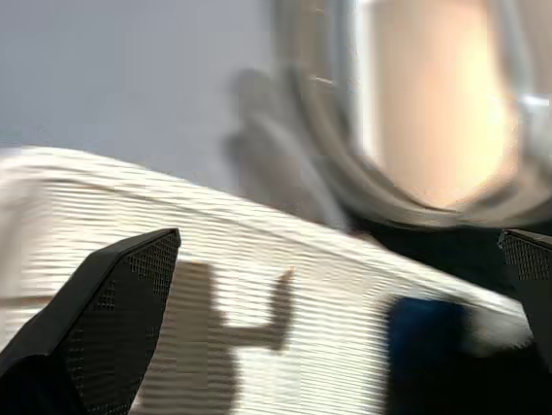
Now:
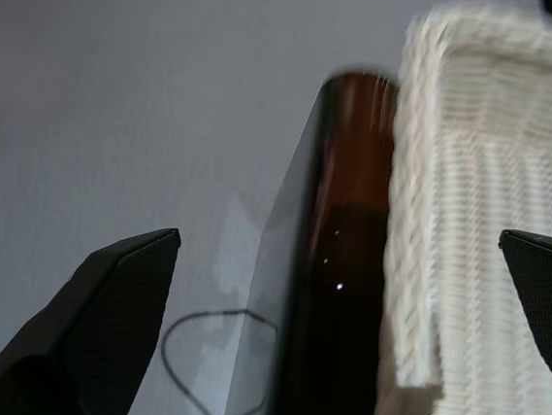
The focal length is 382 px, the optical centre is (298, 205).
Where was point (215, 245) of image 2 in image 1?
out of view
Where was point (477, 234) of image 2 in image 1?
hidden
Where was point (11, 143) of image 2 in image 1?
out of view
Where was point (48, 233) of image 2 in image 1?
out of view
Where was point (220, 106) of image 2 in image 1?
out of view
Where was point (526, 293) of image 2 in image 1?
on the gripper
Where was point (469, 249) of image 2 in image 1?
hidden
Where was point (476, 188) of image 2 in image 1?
hidden
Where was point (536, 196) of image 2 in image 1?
hidden
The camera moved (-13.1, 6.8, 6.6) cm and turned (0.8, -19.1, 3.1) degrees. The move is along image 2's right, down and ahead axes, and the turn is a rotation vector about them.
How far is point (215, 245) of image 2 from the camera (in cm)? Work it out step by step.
In image 1: out of view, so can't triangulate
Estimated depth ~ 51.6 cm
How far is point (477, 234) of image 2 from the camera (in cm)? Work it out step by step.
In image 1: hidden, so can't triangulate
Estimated depth ~ 17.7 cm
